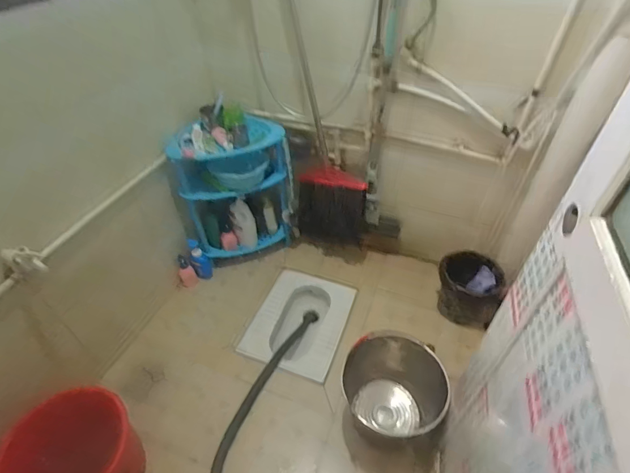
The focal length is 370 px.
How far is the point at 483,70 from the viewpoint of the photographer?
126.3 centimetres

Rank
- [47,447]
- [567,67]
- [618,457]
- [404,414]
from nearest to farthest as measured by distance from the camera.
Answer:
[618,457] < [47,447] < [567,67] < [404,414]

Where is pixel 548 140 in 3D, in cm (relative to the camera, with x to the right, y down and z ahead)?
(79.1, -32.5, 124.6)

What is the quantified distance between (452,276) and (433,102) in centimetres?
72.3

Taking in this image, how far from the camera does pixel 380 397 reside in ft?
4.355

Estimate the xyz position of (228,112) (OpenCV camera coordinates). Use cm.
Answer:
(-38.6, -55.3, 164.5)

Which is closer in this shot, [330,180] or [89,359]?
[89,359]

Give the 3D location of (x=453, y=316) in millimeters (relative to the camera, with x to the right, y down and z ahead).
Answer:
(604, 347, 1607)

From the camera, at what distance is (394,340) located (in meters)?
1.242

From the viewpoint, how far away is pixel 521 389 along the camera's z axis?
0.642 m

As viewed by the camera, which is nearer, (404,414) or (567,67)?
(567,67)

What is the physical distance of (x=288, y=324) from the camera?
1.744 m

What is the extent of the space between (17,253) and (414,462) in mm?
1304

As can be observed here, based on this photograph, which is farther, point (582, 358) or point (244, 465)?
point (244, 465)

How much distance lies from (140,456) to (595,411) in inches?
46.24

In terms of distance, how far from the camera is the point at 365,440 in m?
1.267

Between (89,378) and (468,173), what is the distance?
163.4 cm

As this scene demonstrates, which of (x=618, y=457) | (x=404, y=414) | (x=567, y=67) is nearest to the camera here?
(x=618, y=457)

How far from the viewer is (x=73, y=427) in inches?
36.86

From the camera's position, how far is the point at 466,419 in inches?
36.25

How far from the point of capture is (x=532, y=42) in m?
1.164

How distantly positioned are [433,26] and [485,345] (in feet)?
3.378

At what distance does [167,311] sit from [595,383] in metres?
1.527
